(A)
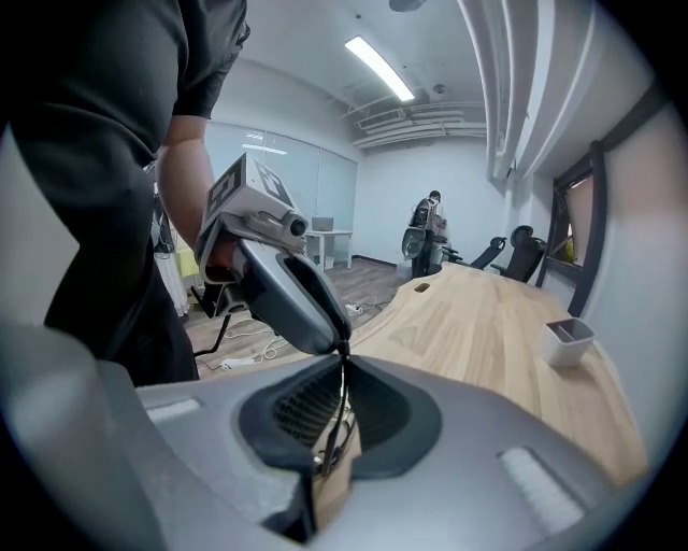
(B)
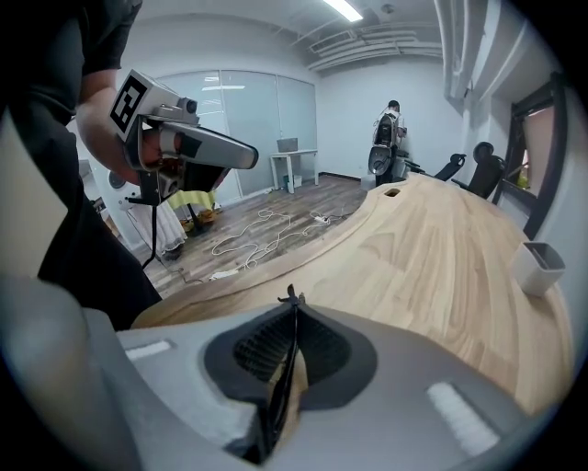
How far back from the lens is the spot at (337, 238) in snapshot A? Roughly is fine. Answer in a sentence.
It's 3.5 m away.

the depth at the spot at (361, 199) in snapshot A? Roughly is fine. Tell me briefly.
3.8 m or so.

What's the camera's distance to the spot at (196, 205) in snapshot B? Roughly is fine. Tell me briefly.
1.8 m.

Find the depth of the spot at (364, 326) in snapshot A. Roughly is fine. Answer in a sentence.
The depth is 0.3 m.

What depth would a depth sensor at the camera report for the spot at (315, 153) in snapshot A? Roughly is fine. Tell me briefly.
About 2.7 m.

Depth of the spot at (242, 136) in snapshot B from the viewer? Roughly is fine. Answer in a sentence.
It's 2.1 m away.

